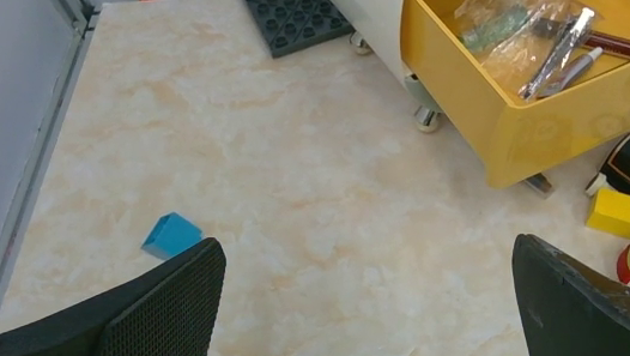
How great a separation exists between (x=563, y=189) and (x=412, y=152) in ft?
0.447

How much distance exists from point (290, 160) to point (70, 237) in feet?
0.663

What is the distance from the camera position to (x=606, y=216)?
1.264 ft

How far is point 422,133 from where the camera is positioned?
19.00 inches

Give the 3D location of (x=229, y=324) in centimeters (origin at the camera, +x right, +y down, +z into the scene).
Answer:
(-6.5, 11.2, 40.5)

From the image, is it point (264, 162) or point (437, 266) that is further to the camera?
point (264, 162)

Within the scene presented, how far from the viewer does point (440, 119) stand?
0.490 m

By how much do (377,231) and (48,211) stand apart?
0.978 ft

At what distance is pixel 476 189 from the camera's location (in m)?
0.440

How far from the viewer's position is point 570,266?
109 mm

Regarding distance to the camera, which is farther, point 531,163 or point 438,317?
point 438,317

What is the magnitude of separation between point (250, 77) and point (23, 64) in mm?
260

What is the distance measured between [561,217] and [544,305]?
33.5 centimetres

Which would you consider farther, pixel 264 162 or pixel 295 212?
pixel 264 162

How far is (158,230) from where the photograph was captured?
431 millimetres

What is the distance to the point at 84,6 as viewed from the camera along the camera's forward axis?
0.688m

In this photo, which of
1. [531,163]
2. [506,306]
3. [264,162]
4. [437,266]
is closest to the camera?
[531,163]

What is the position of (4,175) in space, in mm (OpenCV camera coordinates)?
(-314, -2, 557)

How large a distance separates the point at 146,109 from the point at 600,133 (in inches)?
16.70

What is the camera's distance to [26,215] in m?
0.505

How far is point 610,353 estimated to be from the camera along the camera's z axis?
8.4 cm

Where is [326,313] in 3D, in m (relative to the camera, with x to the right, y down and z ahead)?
(0.010, 0.104, 0.399)

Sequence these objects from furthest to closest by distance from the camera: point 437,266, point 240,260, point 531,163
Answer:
point 240,260
point 437,266
point 531,163
